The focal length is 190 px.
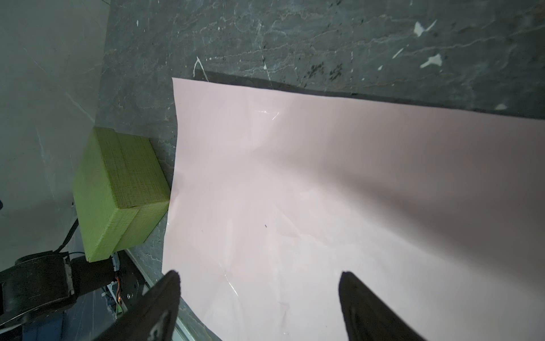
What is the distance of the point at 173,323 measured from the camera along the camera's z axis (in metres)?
0.086

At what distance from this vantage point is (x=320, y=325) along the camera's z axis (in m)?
0.170

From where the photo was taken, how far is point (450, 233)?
12.6 centimetres

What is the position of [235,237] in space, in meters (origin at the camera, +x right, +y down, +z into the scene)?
(-0.031, 0.073, 0.224)

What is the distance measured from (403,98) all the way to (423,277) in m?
0.119

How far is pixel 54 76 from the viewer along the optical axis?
44.8 centimetres

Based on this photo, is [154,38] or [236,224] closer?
[236,224]

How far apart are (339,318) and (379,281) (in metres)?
0.046

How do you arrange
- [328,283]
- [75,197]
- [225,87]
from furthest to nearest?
[75,197] > [225,87] > [328,283]

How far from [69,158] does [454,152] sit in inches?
29.81

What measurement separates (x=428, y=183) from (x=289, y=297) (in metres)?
0.150

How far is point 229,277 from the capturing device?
22.9cm

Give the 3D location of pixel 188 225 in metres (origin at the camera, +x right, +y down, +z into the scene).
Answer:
(-0.103, 0.072, 0.270)

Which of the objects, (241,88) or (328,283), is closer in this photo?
(328,283)

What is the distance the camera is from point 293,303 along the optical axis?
0.603ft

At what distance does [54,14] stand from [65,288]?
20.82 inches

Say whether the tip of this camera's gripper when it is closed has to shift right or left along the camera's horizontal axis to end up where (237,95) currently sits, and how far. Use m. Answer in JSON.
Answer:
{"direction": "left", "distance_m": 0.028}

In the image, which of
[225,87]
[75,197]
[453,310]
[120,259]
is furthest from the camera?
[120,259]

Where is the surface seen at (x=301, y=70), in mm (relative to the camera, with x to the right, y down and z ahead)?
(38, -89, 181)

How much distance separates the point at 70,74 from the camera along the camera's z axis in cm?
46.5

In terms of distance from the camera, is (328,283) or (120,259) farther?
(120,259)

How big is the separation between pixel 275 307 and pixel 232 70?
0.250 m

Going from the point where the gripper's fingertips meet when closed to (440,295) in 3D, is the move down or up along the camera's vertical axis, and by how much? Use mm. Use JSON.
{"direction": "down", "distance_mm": 28}

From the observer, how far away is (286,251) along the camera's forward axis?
18.9cm

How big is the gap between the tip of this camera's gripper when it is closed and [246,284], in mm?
140

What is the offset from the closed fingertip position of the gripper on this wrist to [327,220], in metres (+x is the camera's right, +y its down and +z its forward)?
(0.059, -0.009, 0.073)

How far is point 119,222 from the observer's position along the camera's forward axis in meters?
0.248
